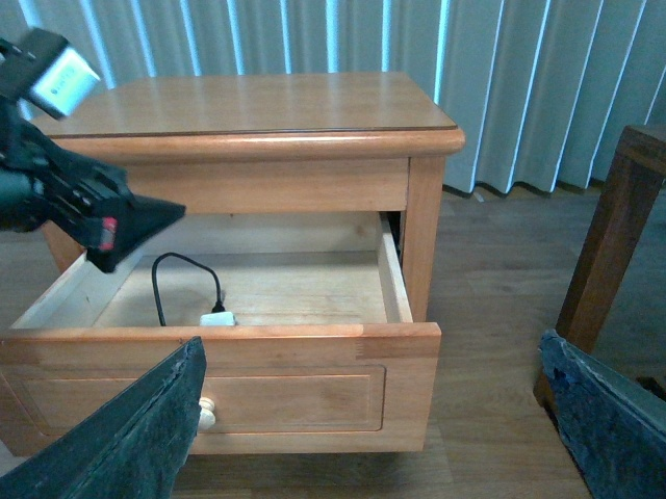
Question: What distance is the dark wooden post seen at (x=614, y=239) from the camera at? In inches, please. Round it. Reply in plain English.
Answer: Approximately 21in.

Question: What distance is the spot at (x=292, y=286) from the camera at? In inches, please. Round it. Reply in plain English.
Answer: Approximately 21in.

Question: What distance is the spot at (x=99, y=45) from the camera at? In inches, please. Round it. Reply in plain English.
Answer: Approximately 45in.

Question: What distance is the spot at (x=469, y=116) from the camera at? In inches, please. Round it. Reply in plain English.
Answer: Approximately 50in.

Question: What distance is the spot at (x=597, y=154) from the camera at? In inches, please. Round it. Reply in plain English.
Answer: Approximately 53in.

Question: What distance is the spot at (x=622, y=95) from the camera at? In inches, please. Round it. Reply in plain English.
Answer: Approximately 49in.

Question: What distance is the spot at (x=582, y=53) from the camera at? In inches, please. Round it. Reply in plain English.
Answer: Close to 45in.

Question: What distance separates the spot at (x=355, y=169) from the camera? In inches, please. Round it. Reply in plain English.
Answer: Roughly 17in.

